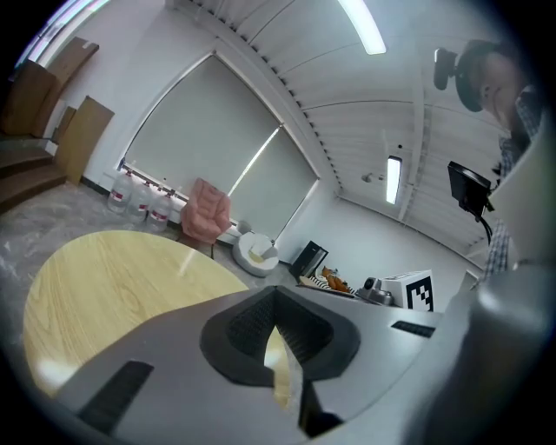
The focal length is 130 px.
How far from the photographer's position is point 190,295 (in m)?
0.27

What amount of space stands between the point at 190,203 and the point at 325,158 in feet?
9.22

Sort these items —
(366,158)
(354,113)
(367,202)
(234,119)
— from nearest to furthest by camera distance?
(354,113) < (234,119) < (366,158) < (367,202)

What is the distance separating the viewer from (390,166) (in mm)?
1360

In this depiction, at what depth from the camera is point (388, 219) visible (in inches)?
103.80

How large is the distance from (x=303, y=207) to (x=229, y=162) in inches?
78.28

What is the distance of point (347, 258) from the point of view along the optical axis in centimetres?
291.7

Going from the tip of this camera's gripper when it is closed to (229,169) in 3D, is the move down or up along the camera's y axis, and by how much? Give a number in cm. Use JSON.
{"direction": "up", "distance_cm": 90.4}

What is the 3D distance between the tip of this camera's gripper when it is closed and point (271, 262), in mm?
2216

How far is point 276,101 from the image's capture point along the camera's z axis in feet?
5.63

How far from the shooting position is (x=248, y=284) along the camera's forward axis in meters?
1.71

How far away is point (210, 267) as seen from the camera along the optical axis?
0.45m

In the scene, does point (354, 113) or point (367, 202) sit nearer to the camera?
point (354, 113)

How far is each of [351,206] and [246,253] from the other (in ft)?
10.02

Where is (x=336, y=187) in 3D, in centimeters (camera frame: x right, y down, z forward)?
(174.5, -100.4, 345.4)

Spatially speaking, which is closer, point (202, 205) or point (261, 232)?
point (202, 205)

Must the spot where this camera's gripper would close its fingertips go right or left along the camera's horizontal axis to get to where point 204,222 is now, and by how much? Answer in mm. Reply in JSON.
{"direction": "left", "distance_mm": 895}

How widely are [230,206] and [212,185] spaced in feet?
1.59

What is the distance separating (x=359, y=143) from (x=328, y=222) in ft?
7.29

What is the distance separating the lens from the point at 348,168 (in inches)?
102.96

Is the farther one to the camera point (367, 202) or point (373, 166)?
point (367, 202)

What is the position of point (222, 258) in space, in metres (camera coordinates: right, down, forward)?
(-0.799, 0.551, 1.898)

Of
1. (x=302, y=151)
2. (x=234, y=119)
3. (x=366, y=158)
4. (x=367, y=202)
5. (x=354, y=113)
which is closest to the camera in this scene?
(x=354, y=113)

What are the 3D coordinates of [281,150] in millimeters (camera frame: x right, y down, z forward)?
(134, -1401, 2366)

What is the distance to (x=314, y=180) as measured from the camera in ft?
10.42

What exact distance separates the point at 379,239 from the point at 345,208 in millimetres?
1254

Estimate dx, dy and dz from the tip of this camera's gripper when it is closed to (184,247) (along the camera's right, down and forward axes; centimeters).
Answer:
(-35.1, 4.0, 32.8)
